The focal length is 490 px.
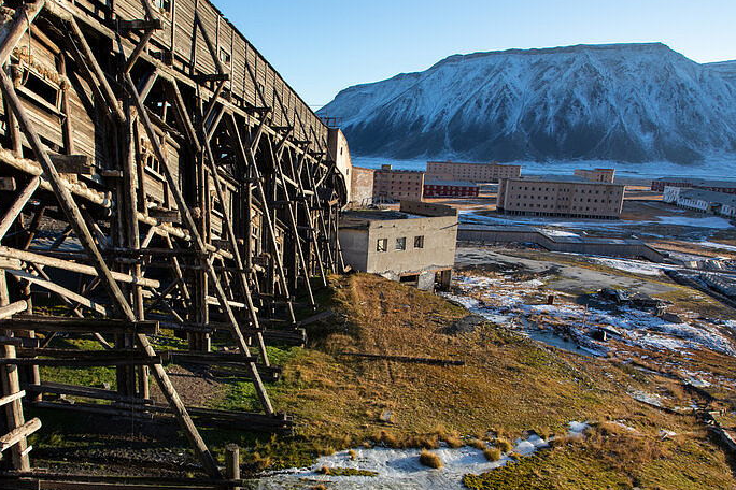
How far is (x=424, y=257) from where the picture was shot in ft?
101

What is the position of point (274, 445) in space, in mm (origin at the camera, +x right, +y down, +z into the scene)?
(-1978, 4229, 9880)

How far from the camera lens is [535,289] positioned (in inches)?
1480

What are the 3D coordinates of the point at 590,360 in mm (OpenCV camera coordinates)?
(9216, 5027, 22317)

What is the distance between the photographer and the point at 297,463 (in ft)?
30.7

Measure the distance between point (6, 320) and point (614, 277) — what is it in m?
45.9

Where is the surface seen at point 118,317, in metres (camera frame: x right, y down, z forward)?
(-3.72, 1.08, 6.83)

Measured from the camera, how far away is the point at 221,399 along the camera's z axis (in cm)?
1135

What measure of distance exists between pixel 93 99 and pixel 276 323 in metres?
10.3

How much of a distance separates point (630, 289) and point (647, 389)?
69.6ft

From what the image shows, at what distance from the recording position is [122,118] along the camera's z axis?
7883mm

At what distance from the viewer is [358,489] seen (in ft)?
29.3

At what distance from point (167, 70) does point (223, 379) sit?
7.58 meters

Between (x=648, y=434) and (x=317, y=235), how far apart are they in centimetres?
1378

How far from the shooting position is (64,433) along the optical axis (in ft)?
28.3

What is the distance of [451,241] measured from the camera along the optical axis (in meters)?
33.0

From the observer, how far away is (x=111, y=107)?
25.6 feet

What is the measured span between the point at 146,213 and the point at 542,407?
1195cm

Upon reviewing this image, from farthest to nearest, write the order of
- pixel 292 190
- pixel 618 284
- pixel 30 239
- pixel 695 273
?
pixel 695 273
pixel 618 284
pixel 292 190
pixel 30 239

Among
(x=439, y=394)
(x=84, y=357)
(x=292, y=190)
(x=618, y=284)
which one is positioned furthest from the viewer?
(x=618, y=284)

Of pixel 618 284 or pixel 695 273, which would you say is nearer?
pixel 618 284

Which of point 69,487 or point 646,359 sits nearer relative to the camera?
point 69,487
